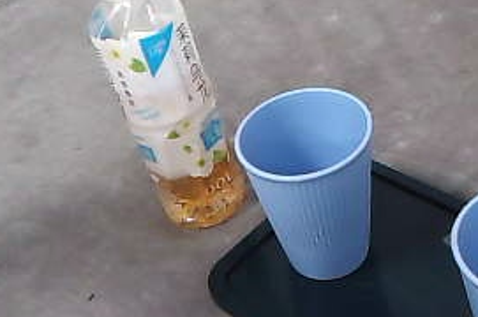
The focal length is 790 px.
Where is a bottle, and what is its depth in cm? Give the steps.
Position in the image: (141, 36)
Endpoints: (121, 101), (201, 69)
Size in the image = sqrt((201 - 121)^2 + (101 - 69)^2) = 86 px
Real size: about 5.5 cm
Depth = focal length * real size / size in the image = 790 * 5.5 / 86 = 50.5 cm
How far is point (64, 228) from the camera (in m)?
0.61
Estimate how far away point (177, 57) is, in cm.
49.0
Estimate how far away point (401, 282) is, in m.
0.50
